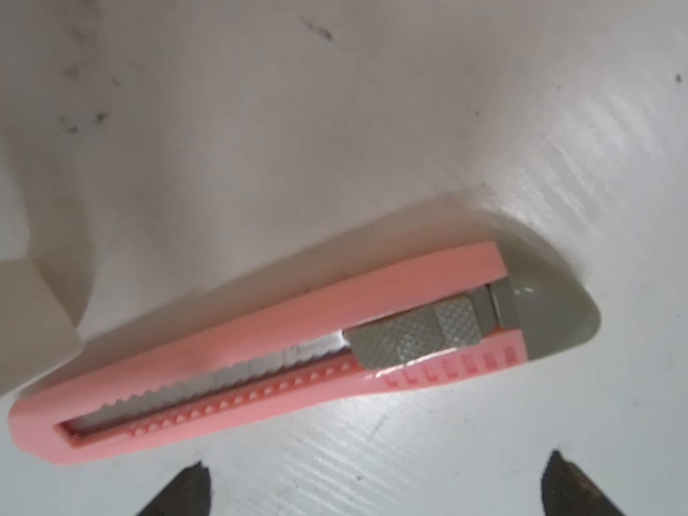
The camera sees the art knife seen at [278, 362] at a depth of 116 mm.
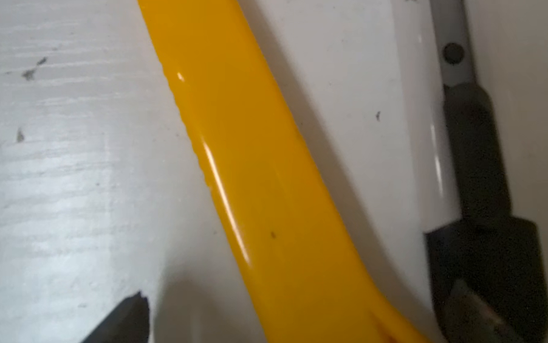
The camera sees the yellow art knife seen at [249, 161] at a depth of 98 mm.
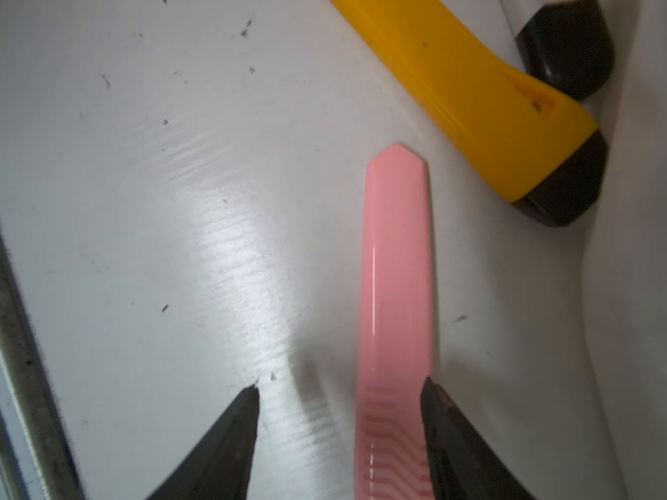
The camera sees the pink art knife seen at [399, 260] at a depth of 110 mm.
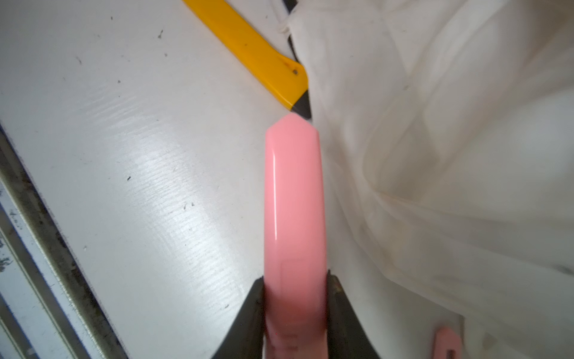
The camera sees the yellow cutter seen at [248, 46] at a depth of 175 mm.
